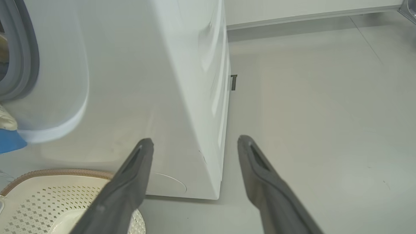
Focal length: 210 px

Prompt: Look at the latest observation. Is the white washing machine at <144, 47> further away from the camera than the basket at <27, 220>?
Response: No.

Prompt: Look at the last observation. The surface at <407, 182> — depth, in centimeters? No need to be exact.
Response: ~40 centimetres.

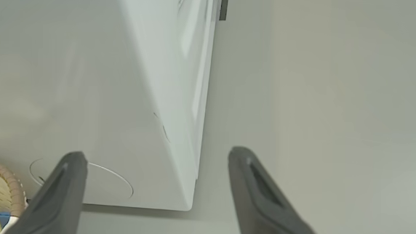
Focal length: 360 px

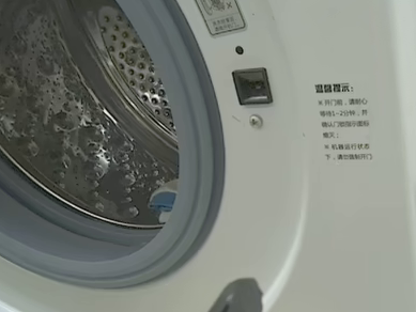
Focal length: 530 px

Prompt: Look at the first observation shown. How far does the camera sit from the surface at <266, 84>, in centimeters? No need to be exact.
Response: ~65 centimetres.

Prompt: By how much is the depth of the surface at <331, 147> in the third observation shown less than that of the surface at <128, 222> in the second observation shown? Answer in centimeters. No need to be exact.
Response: 11 centimetres.

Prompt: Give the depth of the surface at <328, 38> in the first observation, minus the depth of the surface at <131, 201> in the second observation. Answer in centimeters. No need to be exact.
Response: 36 centimetres.

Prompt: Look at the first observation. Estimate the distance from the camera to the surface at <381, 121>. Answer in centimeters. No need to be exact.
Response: ~50 centimetres.

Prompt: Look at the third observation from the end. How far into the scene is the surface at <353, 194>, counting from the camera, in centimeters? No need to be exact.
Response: ~41 centimetres.

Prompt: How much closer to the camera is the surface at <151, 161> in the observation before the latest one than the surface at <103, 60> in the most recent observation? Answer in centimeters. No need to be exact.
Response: 44 centimetres.

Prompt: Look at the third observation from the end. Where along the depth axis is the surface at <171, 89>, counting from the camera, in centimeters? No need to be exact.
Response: ~21 centimetres.

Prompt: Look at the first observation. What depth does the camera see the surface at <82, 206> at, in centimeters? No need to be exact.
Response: ~48 centimetres.

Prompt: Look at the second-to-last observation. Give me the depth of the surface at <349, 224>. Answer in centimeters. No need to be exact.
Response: ~39 centimetres.

